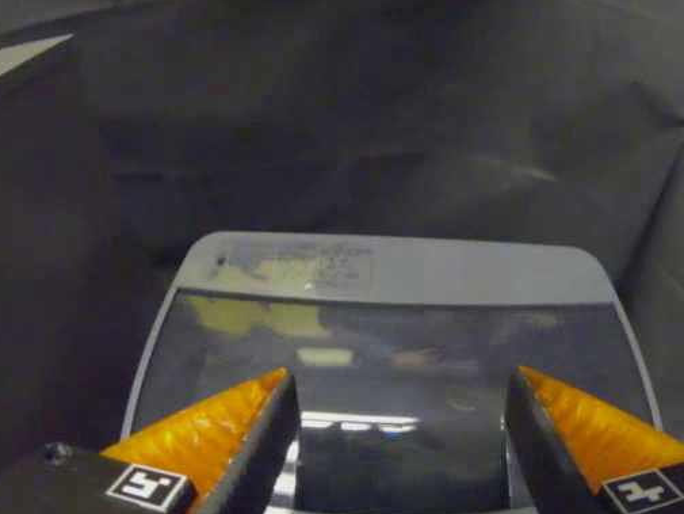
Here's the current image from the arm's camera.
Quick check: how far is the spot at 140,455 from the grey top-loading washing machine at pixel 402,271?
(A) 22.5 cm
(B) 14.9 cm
(A)
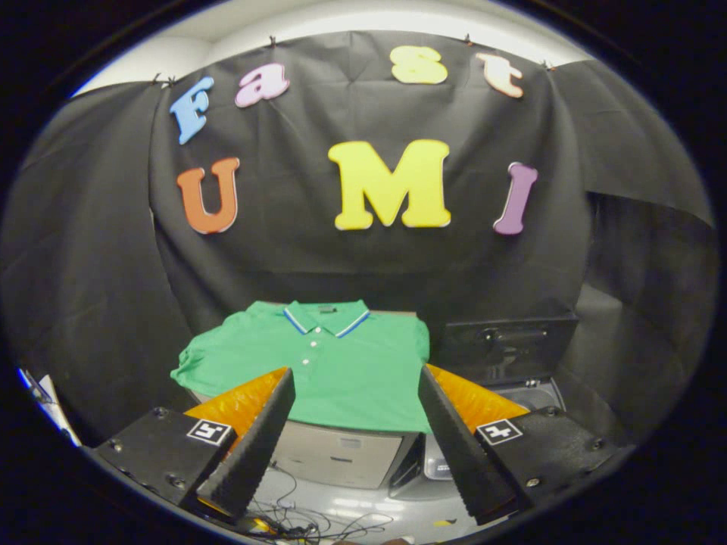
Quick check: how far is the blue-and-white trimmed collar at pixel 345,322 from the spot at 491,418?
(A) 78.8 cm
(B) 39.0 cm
(B)
